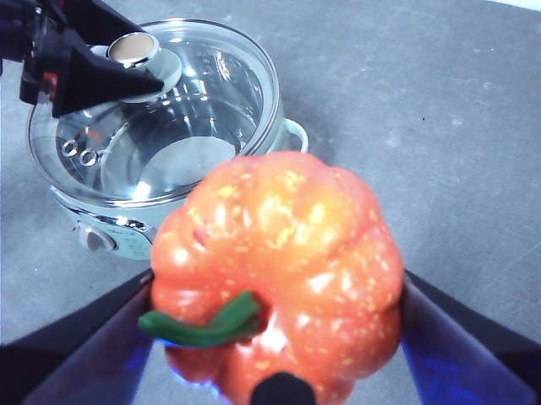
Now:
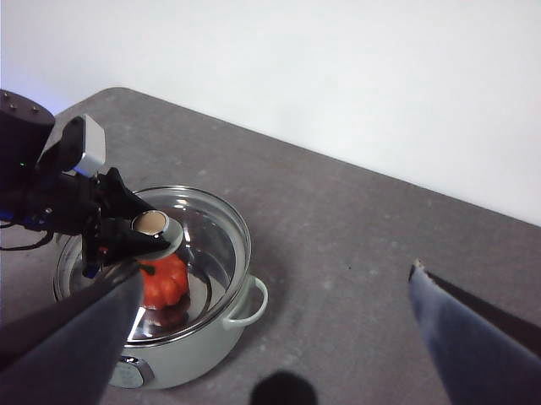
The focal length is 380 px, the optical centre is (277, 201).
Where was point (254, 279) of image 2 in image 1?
[288, 123]
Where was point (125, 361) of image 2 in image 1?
[128, 226]
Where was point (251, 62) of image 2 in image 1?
out of view
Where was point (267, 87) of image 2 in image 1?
out of view
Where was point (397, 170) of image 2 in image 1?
out of view
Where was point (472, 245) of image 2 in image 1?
out of view
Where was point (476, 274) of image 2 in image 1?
out of view
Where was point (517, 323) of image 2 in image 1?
on the gripper
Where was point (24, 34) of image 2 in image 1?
out of view
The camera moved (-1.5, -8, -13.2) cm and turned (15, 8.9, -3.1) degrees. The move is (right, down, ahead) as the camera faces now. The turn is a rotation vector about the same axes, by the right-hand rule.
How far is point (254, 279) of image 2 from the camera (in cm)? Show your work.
In image 1: (288, 123)
Lens distortion: small
Corrected for the turn = (288, 123) rotated by (-15, -8.9, 3.1) degrees = (230, 223)
Parallax in y = 223 - 279 = -56 px
Pixels from centre = 223 - 201 = 22 px
Depth = (focal length * move down - pixels from centre * move ahead) / parallax = (380 * (-8) - 22 * (-13.2)) / (-56) = (-3040 - (-290.4)) / (-56) = -2749.6 / (-56) = 49.1 cm
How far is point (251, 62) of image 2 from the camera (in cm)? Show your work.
In image 1: out of view, so can't triangulate
Estimated depth ≈ 82.9 cm
